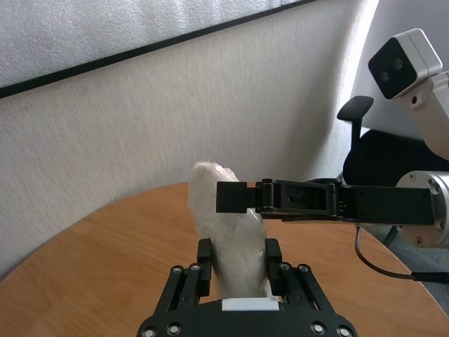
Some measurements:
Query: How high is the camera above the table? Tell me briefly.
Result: It's 33.5 cm up.
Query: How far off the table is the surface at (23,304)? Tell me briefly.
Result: Its height is 0.0 cm.
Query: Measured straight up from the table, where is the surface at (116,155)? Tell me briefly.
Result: It's 8.1 cm up.
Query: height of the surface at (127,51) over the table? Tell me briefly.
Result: It's 25.0 cm up.
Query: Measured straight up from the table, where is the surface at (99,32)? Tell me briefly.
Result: Its height is 28.3 cm.
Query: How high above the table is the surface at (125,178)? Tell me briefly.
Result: It's 2.8 cm up.
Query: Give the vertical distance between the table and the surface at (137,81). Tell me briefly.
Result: Its height is 19.2 cm.
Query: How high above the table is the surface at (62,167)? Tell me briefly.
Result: It's 10.8 cm up.
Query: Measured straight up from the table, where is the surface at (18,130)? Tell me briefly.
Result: Its height is 18.8 cm.
